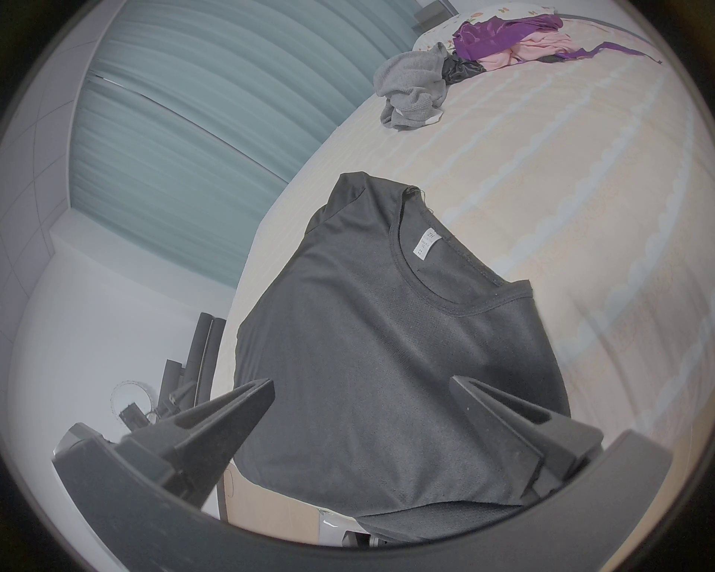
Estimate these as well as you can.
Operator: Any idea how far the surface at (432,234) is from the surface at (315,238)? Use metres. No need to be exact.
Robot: 0.24 metres
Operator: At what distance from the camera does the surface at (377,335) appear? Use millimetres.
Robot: 184 millimetres
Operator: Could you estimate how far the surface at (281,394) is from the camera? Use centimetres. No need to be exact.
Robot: 27 centimetres
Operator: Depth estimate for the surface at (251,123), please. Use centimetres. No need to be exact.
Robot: 101 centimetres
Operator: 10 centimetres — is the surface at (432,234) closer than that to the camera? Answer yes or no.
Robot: no
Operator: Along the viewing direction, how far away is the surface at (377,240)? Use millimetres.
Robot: 239 millimetres
